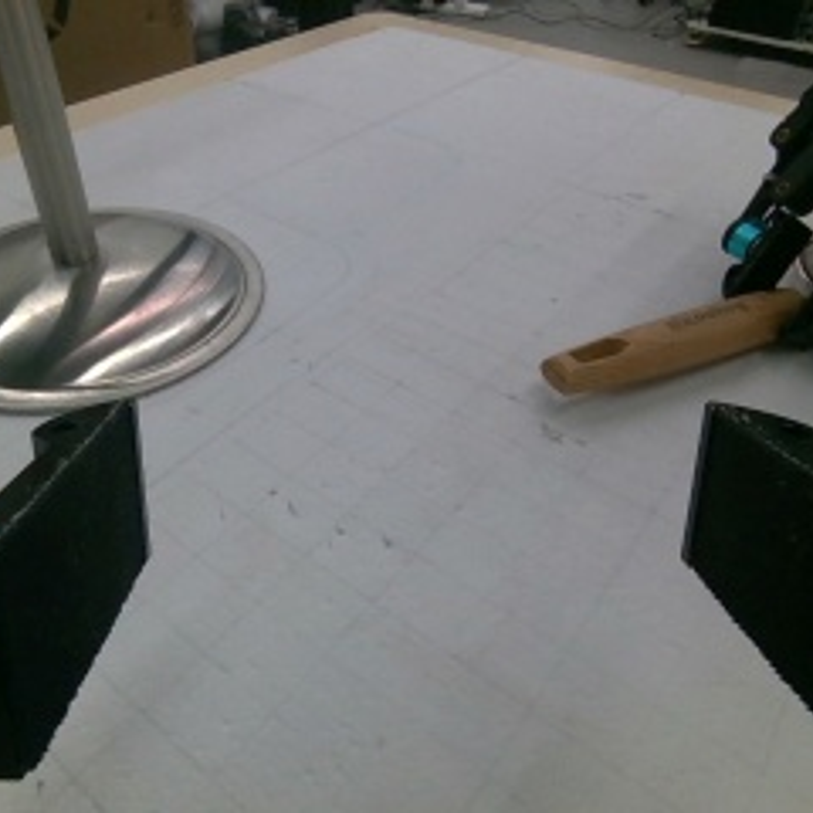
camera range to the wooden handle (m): 0.270
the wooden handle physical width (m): 0.020
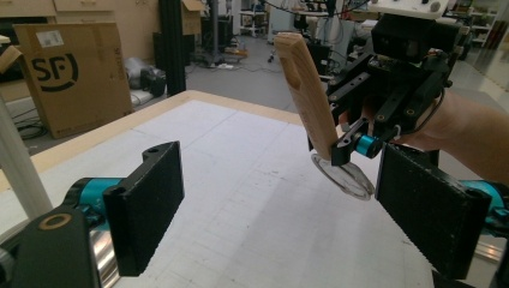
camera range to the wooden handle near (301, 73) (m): 0.139
